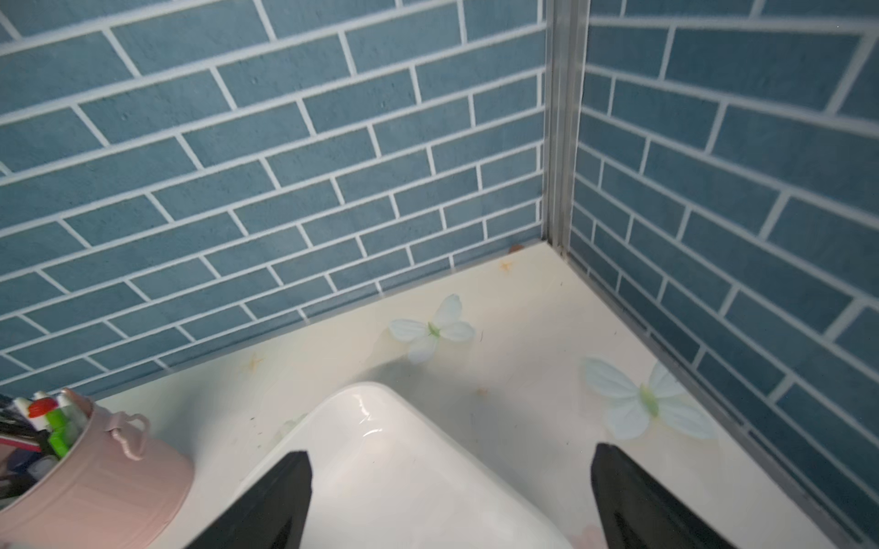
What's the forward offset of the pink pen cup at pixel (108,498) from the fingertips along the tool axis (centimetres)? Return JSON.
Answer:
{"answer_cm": 9.1}
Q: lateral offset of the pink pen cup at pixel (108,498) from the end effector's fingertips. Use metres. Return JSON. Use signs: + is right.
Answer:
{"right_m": -0.282}
